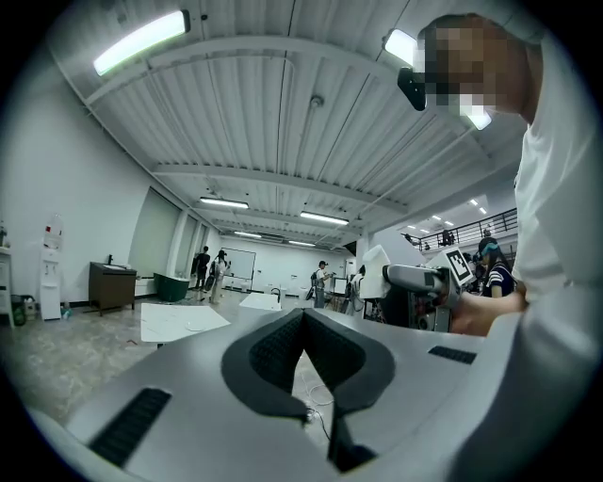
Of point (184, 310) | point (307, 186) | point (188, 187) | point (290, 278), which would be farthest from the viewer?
point (290, 278)

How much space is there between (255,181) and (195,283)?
16.544 ft

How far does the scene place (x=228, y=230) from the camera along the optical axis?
5258 millimetres

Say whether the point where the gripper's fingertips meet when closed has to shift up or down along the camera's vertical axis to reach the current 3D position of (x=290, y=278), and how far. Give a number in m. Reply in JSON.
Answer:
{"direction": "down", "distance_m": 1.433}

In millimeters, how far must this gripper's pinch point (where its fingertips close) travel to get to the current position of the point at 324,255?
5763

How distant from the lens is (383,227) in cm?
363.3

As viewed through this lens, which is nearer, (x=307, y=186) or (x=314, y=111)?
(x=314, y=111)

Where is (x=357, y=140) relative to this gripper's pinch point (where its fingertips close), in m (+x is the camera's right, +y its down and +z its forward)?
(0.718, -1.349, 1.456)

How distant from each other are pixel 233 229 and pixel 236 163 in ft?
11.030

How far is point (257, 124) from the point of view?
1.473 metres

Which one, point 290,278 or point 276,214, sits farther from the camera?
point 290,278

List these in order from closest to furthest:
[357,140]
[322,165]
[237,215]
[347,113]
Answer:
[347,113]
[357,140]
[322,165]
[237,215]

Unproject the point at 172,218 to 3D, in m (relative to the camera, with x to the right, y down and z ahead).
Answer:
(-3.992, -0.647, 3.488)

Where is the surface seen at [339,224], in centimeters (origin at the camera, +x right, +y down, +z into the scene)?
(121.1, -48.9, 445.3)

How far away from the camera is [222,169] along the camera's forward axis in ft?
7.440

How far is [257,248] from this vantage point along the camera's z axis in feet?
17.548

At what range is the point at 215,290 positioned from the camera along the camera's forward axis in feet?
11.940

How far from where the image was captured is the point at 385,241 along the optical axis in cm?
452.5

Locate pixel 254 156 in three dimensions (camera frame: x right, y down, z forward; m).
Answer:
(-0.764, -1.354, 2.059)

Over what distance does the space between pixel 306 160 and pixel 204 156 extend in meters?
1.810

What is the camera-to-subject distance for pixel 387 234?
15.169 ft

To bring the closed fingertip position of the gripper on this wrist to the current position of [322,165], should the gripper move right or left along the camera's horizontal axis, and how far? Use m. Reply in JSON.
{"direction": "right", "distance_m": 0.327}

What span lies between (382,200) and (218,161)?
331.3 cm

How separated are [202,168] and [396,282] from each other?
10.251 feet

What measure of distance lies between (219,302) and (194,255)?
90.37 inches

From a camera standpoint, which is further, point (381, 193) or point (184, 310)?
point (381, 193)

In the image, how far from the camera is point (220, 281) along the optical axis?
12.175ft
